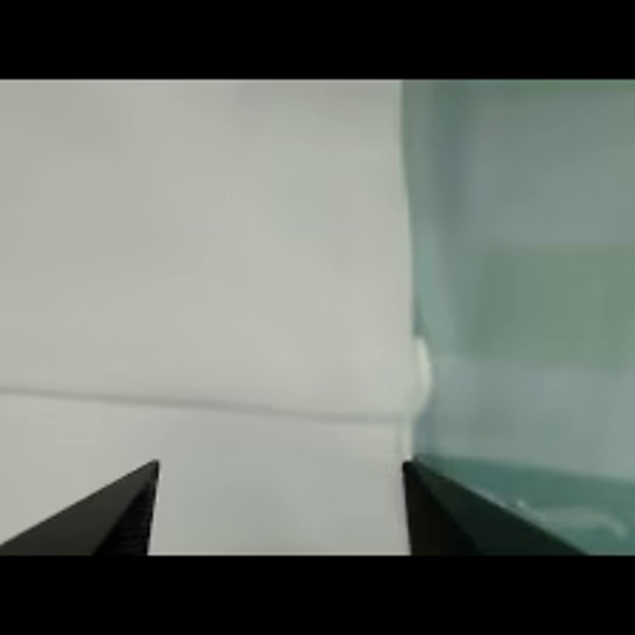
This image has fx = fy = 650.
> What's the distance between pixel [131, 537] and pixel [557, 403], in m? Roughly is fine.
approximately 0.13 m
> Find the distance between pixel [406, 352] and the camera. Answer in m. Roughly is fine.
approximately 0.22 m
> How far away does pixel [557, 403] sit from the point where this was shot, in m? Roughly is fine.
approximately 0.20 m
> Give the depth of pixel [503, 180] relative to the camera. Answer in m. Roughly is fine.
approximately 0.18 m
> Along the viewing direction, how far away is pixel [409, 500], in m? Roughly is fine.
approximately 0.19 m
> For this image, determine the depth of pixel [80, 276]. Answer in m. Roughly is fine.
approximately 0.26 m
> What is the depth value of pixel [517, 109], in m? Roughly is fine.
approximately 0.17 m
